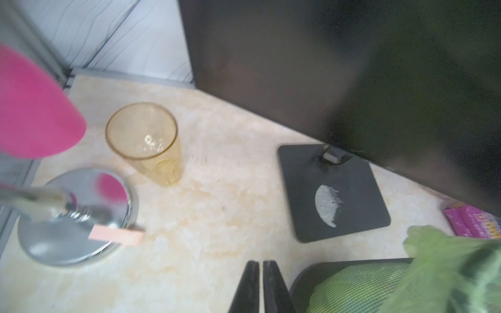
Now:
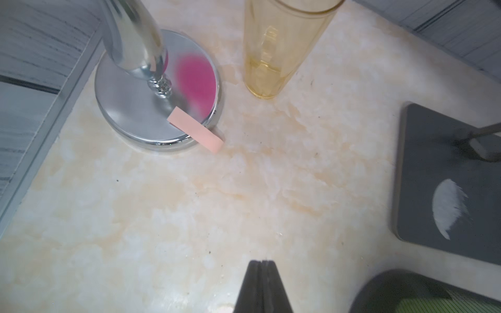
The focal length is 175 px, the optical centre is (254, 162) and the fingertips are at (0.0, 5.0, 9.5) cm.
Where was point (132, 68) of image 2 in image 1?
[46, 220]
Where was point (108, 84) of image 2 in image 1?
[31, 232]
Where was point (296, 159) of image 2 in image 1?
[208, 219]
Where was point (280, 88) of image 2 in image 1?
[180, 173]
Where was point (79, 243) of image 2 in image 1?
out of view
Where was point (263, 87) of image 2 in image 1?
[166, 178]
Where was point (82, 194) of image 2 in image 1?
out of view
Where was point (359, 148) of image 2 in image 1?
[255, 190]
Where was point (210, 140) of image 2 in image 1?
[131, 237]
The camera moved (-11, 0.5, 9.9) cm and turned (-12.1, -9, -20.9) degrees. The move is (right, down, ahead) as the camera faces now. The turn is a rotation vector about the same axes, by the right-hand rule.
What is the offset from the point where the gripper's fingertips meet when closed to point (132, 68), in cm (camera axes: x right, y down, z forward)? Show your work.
Same point in image 1: (46, 220)
Lens distortion: small, but non-square pixels can throw off triangulation
Depth by eye ≈ 14.9 cm
Right of the camera ≈ -10.4 cm
Down from the camera ≈ -7.4 cm
From the fingertips = (right, down, depth) − fingertips = (-10.4, -7.4, 14.9) − (0.0, 5.0, 9.5) = (-10.4, -12.4, 5.4) cm
Is that point where the fingertips would close? no
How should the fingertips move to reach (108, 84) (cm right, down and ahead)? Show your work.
Same point in image 1: (31, 232)
Lens distortion: small, but non-square pixels can throw off triangulation
Depth by eye ≈ 20.7 cm
Right of the camera ≈ -17.2 cm
Down from the camera ≈ -8.6 cm
From the fingertips = (right, down, depth) − fingertips = (-17.2, -8.6, 20.7) − (0.0, 5.0, 9.5) = (-17.2, -13.6, 11.2) cm
Is that point where the fingertips would close? no
